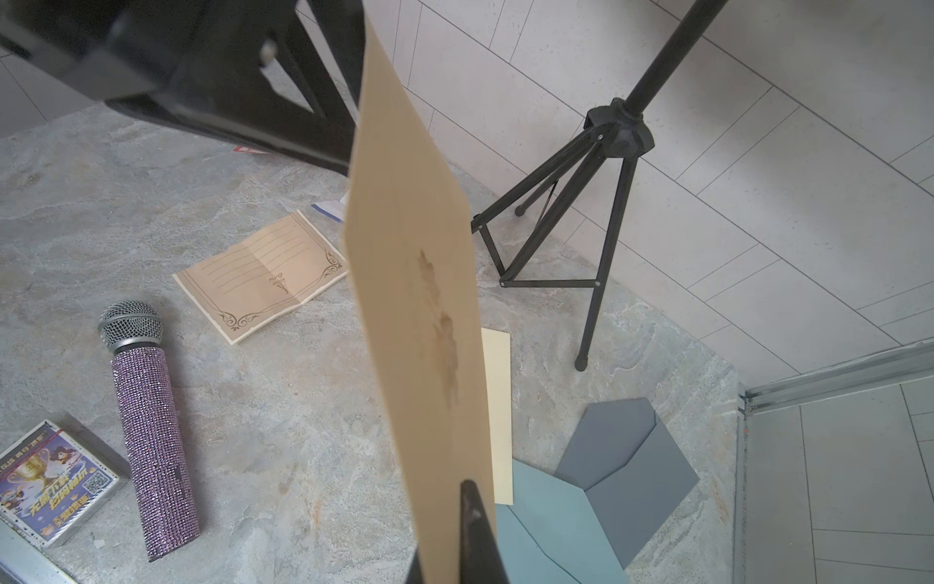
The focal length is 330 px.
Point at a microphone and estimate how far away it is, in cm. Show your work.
Pixel: (131, 323)
Endpoints: (124, 300), (178, 547)
Span in pixels = √((178 − 124)² + (547 − 300)²) = 253 px
Real span ≈ 23.4 cm
Distance from the camera = focal length × real span / span in pixels = 330 × 23.4 / 253 = 30.5 cm
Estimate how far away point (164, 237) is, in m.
0.431
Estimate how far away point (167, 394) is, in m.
0.335
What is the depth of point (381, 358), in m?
0.067
